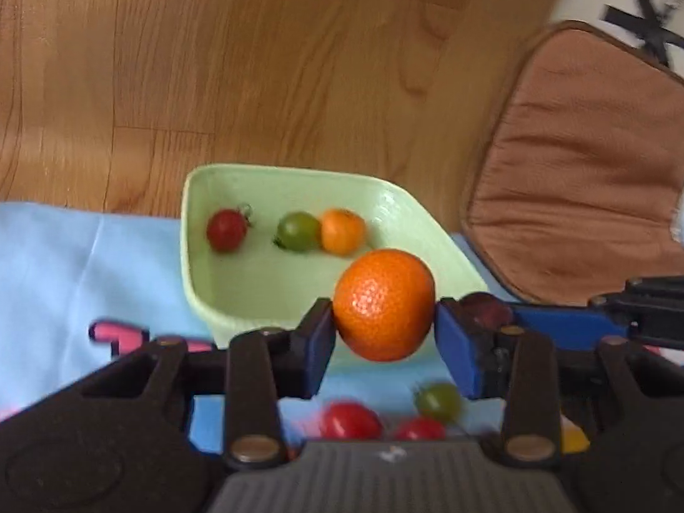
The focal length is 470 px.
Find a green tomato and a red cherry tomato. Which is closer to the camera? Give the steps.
Green tomato: at (298, 232), depth: about 32.9 cm
Red cherry tomato: at (343, 421), depth: about 19.7 cm
Comparison: 19.7 < 32.9
Closer to the camera: red cherry tomato
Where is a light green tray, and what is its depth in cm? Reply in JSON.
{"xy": [257, 285], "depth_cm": 29.8}
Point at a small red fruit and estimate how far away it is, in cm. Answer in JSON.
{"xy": [229, 226], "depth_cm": 30.5}
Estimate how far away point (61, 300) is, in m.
0.221
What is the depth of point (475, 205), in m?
0.456
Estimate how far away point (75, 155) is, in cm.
31.8
